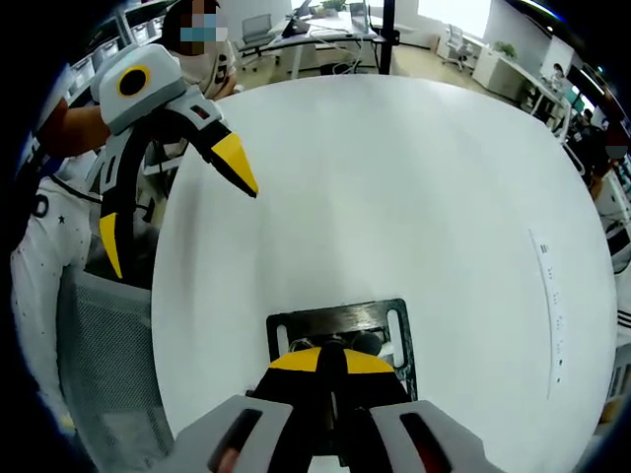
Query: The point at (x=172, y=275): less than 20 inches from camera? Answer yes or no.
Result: yes
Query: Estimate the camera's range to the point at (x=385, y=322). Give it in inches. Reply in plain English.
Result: 6.0 inches.
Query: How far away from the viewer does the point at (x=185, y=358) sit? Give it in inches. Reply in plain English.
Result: I'd estimate 7.3 inches.
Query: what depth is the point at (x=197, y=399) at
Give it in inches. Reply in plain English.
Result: The camera is 6.6 inches from the point at (x=197, y=399).
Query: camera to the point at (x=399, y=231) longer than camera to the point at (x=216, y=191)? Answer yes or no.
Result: no
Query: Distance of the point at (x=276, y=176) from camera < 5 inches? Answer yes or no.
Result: no
